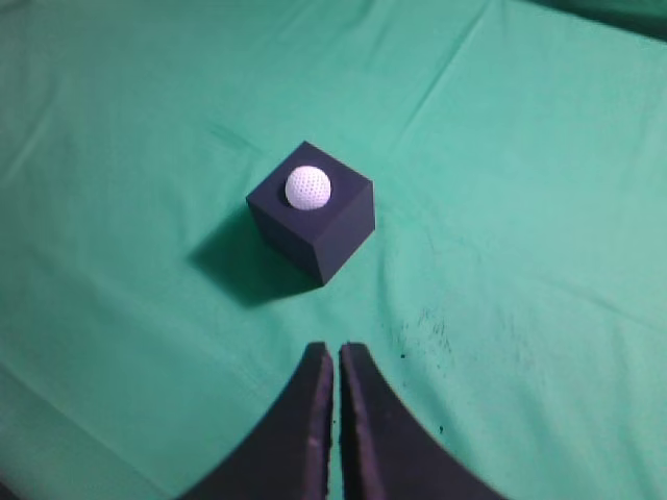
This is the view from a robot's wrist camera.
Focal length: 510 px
Q: Along the viewing direction, how far away is the surface at x=312, y=371? No need to be exact. Write numbers in words.
A: four inches
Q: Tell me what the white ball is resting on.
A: The white ball is resting on top of a dark block.
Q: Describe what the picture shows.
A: A dark block with a small dimpled white ball on top sits on a green cloth, with dark gripper fingers visible at the bottom edge.
Q: depth of the ball at x=310, y=188
No need to be exact. Write numbers in words.
A: seventeen inches
Q: Depth estimate for the surface at x=379, y=421, please. No need to be exact. Write numbers in words.
A: three inches
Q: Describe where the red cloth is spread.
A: The cloth is green, not red, and it is spread beneath the dark block.
